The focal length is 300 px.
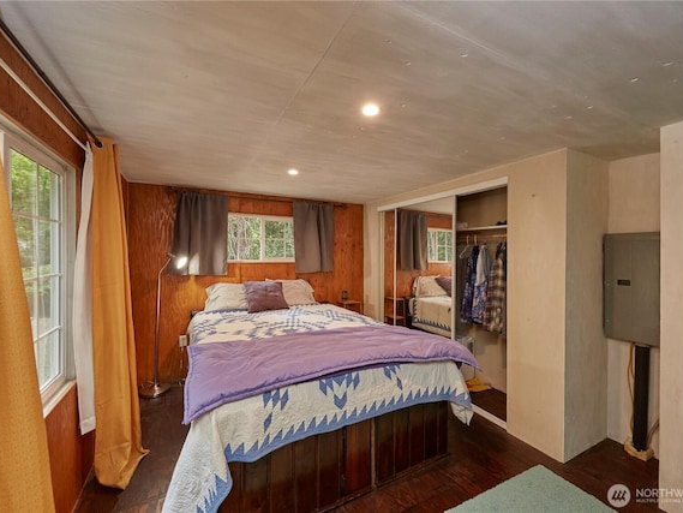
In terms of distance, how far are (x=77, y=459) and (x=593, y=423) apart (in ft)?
11.9

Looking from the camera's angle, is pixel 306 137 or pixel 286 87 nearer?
pixel 286 87

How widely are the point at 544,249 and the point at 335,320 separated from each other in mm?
1834

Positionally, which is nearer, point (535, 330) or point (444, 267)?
point (535, 330)

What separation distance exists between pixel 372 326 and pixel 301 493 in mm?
1289

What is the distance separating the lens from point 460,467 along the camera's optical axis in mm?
2121

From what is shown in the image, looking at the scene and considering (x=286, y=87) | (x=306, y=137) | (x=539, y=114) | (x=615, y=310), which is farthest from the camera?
(x=615, y=310)

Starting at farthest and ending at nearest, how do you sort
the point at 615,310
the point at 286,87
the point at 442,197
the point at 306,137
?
the point at 442,197 → the point at 615,310 → the point at 306,137 → the point at 286,87

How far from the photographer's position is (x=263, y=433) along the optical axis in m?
1.51

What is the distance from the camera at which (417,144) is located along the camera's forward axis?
7.13ft

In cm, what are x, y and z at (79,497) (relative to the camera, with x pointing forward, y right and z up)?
(173, -155, -143)

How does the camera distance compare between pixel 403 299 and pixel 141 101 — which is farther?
pixel 403 299

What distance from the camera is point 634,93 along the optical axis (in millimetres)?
1492

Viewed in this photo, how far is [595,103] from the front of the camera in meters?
1.59

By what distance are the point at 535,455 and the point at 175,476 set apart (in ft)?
8.04

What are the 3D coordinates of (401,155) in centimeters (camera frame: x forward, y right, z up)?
(242, 48, 81)

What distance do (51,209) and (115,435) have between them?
1.47m

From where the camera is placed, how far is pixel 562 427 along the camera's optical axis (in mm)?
2233

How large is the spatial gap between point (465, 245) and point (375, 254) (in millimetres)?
1368

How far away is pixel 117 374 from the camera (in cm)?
188

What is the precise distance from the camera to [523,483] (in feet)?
6.48

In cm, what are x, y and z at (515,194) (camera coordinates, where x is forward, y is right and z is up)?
(256, 146, 52)

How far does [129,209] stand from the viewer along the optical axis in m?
3.27
